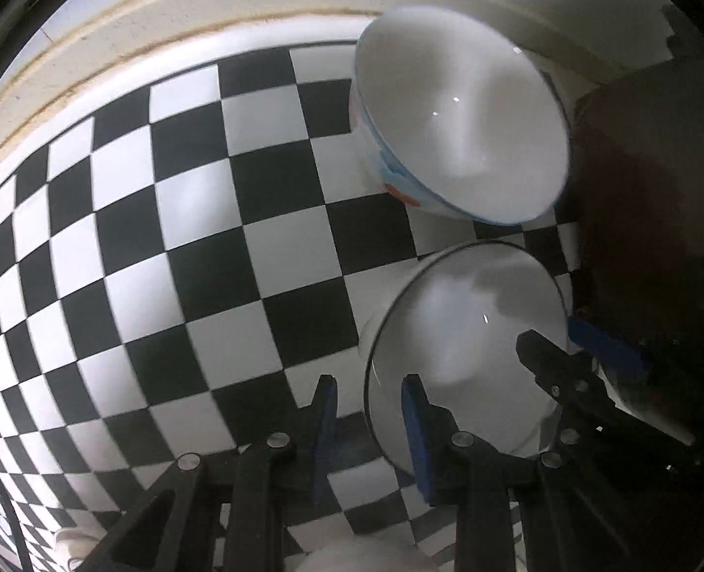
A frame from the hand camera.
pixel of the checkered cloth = (x=169, y=265)
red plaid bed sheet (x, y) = red plaid bed sheet not found
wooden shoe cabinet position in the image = wooden shoe cabinet not visible
